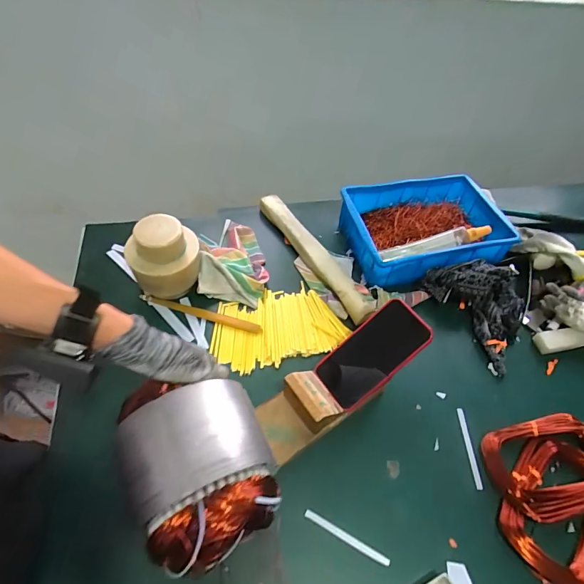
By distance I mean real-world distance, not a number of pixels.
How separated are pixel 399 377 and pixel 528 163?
5.049 feet

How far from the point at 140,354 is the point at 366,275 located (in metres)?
0.43

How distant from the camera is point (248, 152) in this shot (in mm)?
1590

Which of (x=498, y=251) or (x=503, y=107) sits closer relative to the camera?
(x=498, y=251)

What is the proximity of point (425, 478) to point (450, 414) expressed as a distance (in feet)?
0.35

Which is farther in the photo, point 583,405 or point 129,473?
point 583,405

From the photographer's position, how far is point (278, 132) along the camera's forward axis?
1.54m

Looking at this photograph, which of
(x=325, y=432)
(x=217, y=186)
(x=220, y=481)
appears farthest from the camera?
(x=217, y=186)

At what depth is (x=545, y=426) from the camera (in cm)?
56.3

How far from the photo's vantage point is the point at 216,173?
153.9cm

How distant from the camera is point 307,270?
0.72m

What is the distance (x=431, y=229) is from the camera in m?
0.75

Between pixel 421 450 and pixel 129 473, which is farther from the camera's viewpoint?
pixel 421 450

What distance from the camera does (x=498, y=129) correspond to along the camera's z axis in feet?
5.23

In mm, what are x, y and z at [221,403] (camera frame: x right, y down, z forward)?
(-74, 118, 421)

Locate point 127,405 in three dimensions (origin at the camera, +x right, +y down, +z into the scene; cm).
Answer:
(-17.4, 12.0, 42.1)

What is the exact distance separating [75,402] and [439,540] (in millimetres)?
498

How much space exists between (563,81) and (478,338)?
3.955 ft

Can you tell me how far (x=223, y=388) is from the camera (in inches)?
17.19

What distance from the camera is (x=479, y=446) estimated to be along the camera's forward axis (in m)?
0.56

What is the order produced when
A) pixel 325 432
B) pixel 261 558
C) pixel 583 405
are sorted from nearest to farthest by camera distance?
pixel 261 558 → pixel 325 432 → pixel 583 405

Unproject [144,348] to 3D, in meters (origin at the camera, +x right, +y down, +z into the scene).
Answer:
(-0.147, 0.056, 0.396)

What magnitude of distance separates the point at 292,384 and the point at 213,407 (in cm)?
14.3
